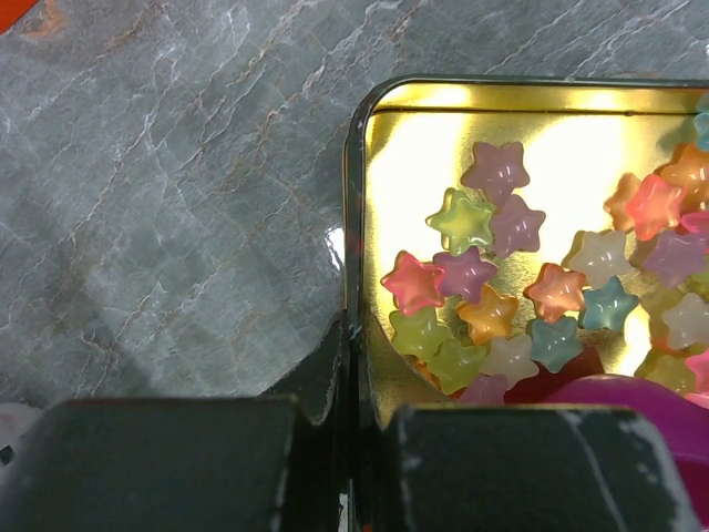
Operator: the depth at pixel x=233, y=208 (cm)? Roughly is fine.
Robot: 18 cm.
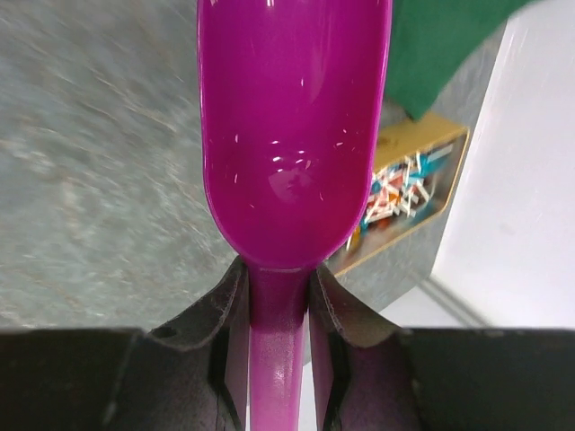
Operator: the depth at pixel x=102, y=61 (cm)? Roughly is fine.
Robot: 19 cm.
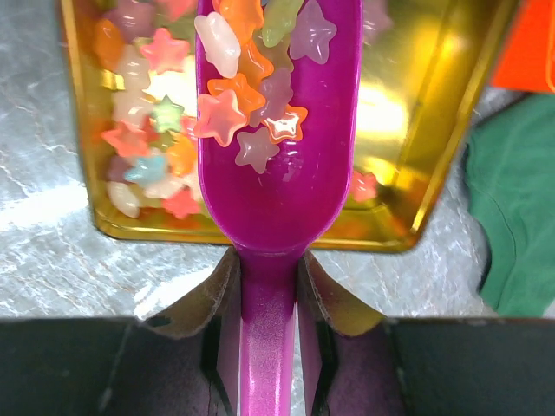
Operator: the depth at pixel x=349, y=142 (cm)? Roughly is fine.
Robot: 12 cm.
